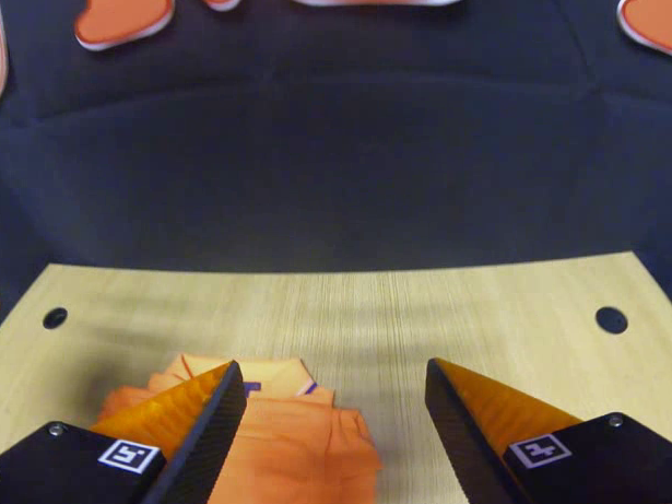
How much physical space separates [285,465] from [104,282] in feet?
1.457

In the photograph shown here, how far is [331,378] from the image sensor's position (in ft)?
1.186

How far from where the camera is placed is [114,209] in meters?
0.421

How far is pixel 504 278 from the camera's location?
1.559 feet

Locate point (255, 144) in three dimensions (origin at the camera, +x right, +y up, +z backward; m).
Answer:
(-0.086, 0.129, -0.350)

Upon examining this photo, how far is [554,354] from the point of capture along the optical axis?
35.1 centimetres

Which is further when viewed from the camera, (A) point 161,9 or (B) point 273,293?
(B) point 273,293

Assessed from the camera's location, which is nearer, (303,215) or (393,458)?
(393,458)

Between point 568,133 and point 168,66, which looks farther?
point 568,133

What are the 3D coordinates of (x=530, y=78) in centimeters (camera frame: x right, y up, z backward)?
(20.4, 19.7, -27.8)

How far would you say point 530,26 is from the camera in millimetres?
234

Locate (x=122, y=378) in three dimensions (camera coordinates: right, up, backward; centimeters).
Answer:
(-25.9, -18.5, -34.9)

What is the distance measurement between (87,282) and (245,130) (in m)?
0.424

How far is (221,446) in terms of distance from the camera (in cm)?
10.6

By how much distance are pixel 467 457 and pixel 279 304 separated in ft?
1.293

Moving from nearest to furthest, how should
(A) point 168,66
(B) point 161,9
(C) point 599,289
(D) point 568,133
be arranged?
(B) point 161,9 → (A) point 168,66 → (D) point 568,133 → (C) point 599,289

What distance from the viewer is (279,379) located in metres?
0.349

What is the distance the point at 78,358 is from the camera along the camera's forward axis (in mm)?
365

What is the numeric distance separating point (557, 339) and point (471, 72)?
369 mm

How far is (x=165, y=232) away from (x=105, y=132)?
0.182 metres

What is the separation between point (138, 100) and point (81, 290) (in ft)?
1.256

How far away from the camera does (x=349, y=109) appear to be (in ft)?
1.047

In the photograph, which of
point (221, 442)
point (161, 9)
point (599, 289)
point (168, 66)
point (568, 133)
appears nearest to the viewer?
point (221, 442)
